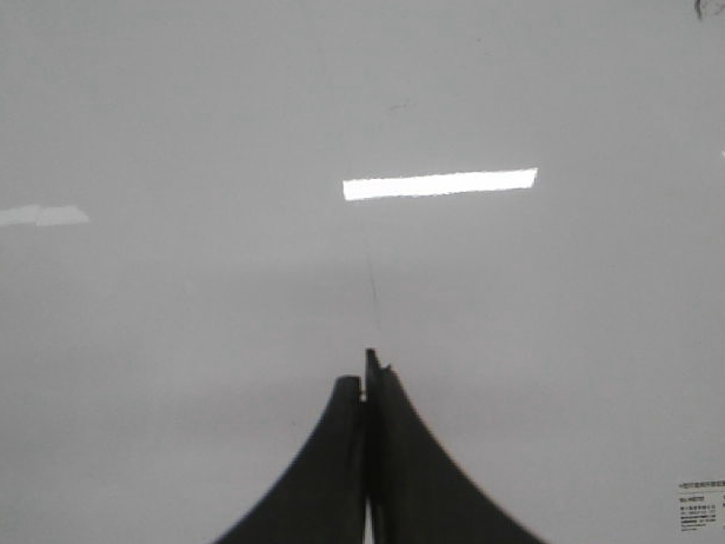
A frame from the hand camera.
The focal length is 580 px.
The point at [252, 371] is at a depth of 311 mm.
The Euclidean distance from the point at [252, 371] to the point at [543, 196] measures 178 mm.
The point at [112, 402] sits 318 mm from the camera.
